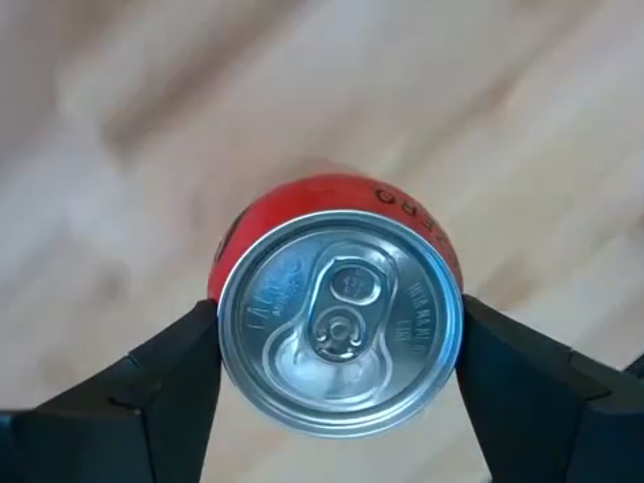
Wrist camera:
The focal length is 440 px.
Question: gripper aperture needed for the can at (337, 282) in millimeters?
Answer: 54

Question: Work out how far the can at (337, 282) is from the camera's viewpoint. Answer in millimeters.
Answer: 93

